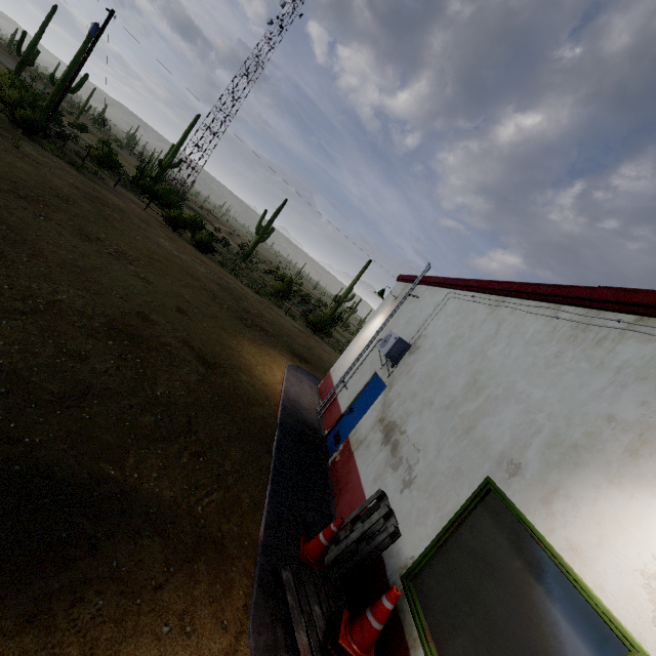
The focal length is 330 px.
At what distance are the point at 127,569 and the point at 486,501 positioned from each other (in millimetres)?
3588

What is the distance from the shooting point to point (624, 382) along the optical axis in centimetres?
305

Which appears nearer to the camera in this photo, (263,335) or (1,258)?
(1,258)

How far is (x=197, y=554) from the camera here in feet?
11.6

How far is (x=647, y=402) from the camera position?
2797mm

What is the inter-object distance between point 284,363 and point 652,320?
404 inches

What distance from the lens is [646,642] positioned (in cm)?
202

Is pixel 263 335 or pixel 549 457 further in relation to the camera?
pixel 263 335

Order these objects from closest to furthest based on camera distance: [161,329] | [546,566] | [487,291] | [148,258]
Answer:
1. [546,566]
2. [487,291]
3. [161,329]
4. [148,258]

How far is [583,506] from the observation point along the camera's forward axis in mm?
2725

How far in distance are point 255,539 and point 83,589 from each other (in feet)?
6.74

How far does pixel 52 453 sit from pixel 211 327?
693 centimetres

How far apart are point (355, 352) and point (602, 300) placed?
7.48 metres

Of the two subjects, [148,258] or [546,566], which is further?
[148,258]

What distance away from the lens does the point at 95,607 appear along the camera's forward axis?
8.48 feet

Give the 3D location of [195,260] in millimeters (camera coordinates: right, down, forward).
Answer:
(-7480, -3784, 18484)

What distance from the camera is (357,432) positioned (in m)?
7.10

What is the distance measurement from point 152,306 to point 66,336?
137 inches

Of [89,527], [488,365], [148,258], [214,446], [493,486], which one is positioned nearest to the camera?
[89,527]

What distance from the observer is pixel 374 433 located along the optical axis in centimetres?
643

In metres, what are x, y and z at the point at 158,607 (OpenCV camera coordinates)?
(-1.48, 2.43, 2.86)

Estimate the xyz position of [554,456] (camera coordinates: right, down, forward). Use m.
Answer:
(2.20, 1.25, 3.19)

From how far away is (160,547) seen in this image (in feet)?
10.8
